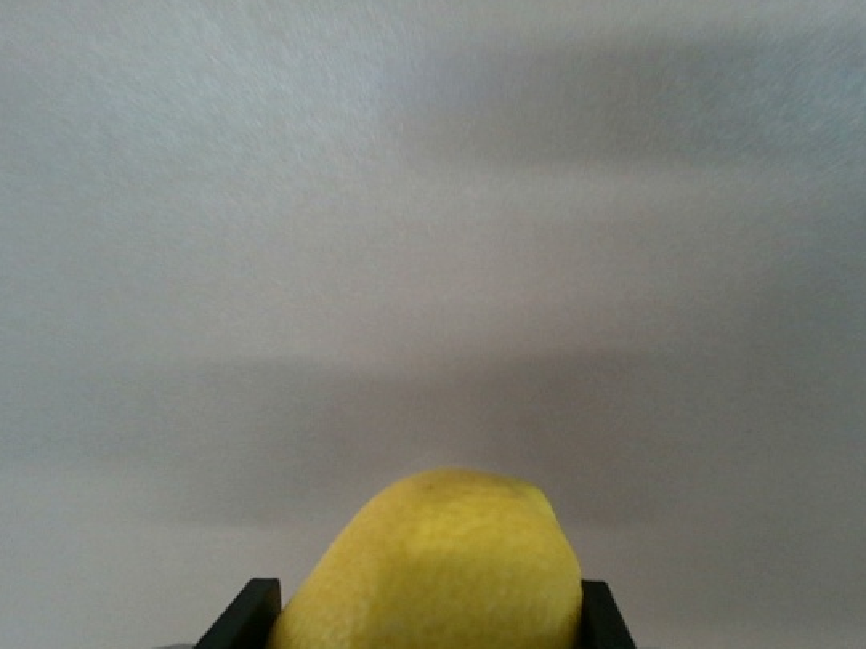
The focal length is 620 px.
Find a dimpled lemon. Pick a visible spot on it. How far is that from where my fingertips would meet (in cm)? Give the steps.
Where the fingertips would meet: pixel (427, 621), depth ≈ 16.4 cm
Dimpled lemon: pixel (424, 643), depth ≈ 11.4 cm
Ahead = object depth − fingertip depth = 11.4 − 16.4 = -5.0 cm
Right of the fingertips ≈ 0.2 cm
Down from the fingertips ≈ -1.5 cm
Straight-line distance = √(ahead² + right² + down²) = √((-5.0)² + 0.2² + (-1.5)²) = 5.2 cm
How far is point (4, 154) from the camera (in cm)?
20.0
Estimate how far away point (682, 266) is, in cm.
20.9
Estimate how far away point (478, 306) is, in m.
0.217
